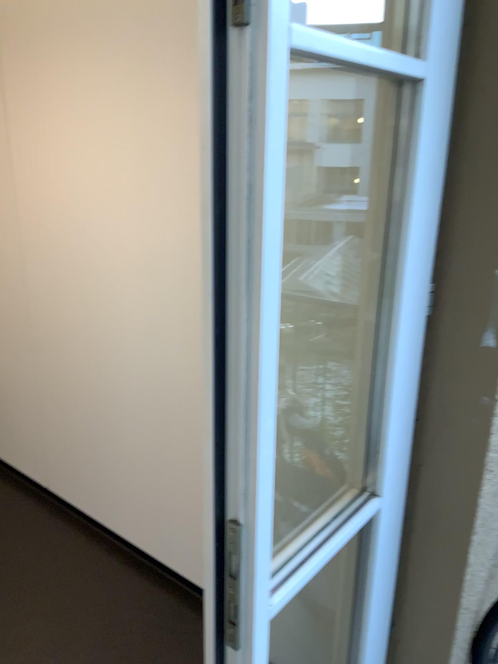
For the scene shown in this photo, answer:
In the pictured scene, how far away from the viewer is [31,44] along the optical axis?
6.24ft

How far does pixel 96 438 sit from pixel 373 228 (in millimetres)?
1630

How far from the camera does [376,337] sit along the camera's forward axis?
104cm

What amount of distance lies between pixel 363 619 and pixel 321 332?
68 cm

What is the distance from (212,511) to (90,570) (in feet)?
5.54

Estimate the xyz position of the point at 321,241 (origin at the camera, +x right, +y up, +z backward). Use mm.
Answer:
(175, 198, -1315)

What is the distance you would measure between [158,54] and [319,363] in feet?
3.19

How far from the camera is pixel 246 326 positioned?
677 millimetres

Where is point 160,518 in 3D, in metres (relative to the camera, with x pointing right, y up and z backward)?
(-0.33, -0.74, -2.10)

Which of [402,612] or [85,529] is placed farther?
[85,529]

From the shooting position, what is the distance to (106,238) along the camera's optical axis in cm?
189

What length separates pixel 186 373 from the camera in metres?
1.79

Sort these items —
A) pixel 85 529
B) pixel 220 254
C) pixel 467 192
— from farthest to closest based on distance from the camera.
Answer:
pixel 85 529 → pixel 467 192 → pixel 220 254

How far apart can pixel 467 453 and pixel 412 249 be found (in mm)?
477

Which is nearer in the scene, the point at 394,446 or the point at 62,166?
the point at 394,446

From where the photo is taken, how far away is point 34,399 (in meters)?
2.48

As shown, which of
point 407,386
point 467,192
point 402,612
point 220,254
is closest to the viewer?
point 220,254

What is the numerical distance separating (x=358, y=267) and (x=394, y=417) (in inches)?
12.6

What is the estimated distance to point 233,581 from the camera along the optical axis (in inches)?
31.5

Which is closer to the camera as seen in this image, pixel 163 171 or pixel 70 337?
pixel 163 171

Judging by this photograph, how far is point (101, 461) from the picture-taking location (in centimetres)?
225

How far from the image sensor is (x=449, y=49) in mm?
883

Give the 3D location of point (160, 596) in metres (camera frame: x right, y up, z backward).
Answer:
(-0.33, -1.02, -2.08)
